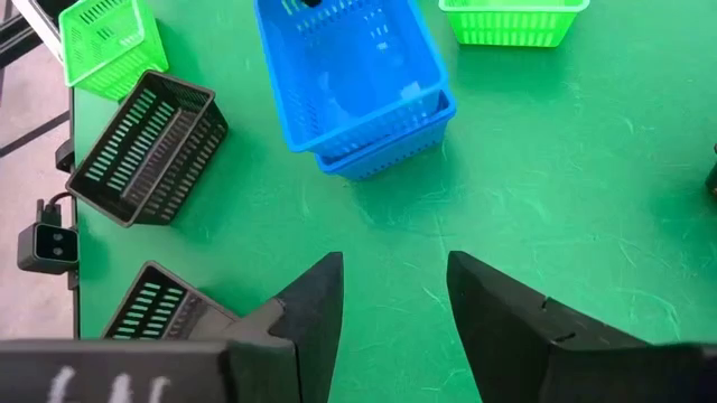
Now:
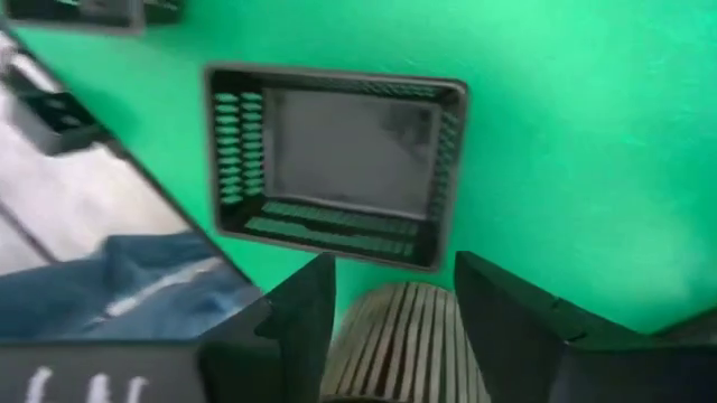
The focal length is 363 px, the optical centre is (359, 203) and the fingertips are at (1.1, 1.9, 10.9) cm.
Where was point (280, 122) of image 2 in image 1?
[188, 318]
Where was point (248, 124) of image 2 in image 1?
[161, 309]
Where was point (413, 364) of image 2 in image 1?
out of view
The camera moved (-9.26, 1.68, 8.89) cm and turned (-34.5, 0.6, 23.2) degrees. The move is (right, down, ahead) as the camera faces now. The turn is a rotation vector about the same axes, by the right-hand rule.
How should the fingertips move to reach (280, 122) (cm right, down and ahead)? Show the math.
Match in image 1: (188, 318)
Lens distortion: small
Corrected for the turn = (188, 318) rotated by (34.5, -0.6, -23.2) degrees = (206, 156)
Parallax in x = 206 - 280 = -74 px
Pixels from centre = 206 - 359 = -153 px
Depth = (focal length * move right - pixels from centre * move ahead) / parallax = (363 * (-9.26) - (-153) * 8.89) / (-74) = (-3361.38 - (-1360.17)) / (-74) = -2001.21 / (-74) = 27.0 cm
Right of the camera = (x - centre x) * depth / focal length = (280 - 359) * 27.0 / 363 = -5.9 cm
Down from the camera = (y - centre y) * depth / focal length = (122 - 203) * 27.0 / 363 = -6.0 cm
From the fingertips = (right, down, depth) - fingertips = (-5.9, -6.0, 27.0) - (1.1, 1.9, 10.9) = (-7.0, -7.9, 16.1) cm
Between the fingers? no
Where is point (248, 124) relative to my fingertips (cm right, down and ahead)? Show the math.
Match in image 1: (161, 309)
Lens distortion: small
Corrected for the turn = (161, 309) rotated by (34.5, -0.6, -23.2) degrees = (178, 159)
Parallax in x = 178 - 248 = -70 px
Pixels from centre = 178 - 359 = -181 px
Depth = (focal length * move right - pixels from centre * move ahead) / parallax = (363 * (-9.26) - (-181) * 8.89) / (-70) = (-3361.38 - (-1609.09)) / (-70) = -1752.29 / (-70) = 25.0 cm
Right of the camera = (x - centre x) * depth / focal length = (248 - 359) * 25.0 / 363 = -7.6 cm
Down from the camera = (y - centre y) * depth / focal length = (124 - 203) * 25.0 / 363 = -5.4 cm
From the fingertips = (right, down, depth) - fingertips = (-7.6, -5.4, 25.0) - (1.1, 1.9, 10.9) = (-8.7, -7.3, 14.1) cm
Between the fingers? no
